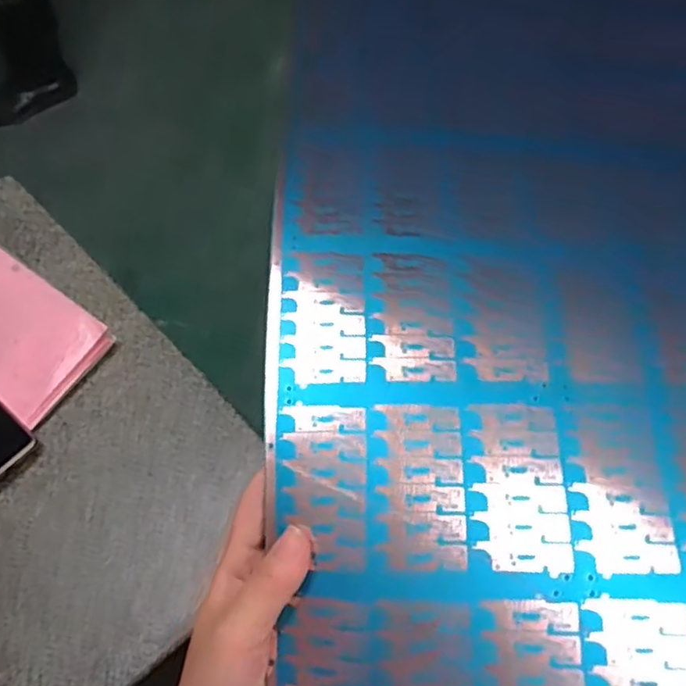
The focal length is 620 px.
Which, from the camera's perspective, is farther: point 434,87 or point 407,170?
point 434,87

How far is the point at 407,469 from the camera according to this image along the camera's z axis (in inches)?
11.10

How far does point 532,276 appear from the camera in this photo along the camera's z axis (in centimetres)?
33.9

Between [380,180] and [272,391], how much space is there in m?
0.148

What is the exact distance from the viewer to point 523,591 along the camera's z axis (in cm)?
25.7

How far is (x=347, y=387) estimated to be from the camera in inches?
11.93

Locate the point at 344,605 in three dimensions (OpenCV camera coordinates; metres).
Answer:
(0.001, 0.119, 0.265)

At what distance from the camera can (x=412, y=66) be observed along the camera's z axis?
2297mm

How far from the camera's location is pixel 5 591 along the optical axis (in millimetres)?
517

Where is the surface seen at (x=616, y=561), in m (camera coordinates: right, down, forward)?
(0.117, 0.095, 0.261)

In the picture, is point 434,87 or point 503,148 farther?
point 434,87

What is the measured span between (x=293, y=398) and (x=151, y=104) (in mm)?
1815

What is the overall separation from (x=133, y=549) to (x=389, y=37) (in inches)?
85.20

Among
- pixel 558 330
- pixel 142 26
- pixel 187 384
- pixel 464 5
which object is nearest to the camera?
pixel 558 330

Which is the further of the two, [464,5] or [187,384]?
[464,5]

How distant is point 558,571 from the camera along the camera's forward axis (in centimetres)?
25.9

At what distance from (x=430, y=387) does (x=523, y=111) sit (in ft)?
7.090

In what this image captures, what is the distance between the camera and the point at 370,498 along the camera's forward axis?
10.98 inches

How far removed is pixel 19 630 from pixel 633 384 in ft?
1.707

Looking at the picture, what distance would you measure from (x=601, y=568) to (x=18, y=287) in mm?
655

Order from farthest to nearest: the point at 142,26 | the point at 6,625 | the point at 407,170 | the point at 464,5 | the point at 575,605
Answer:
the point at 464,5 → the point at 142,26 → the point at 6,625 → the point at 407,170 → the point at 575,605

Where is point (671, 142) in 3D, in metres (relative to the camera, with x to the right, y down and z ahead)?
(0.203, -0.120, 0.427)

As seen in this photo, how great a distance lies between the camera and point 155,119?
188.2 centimetres
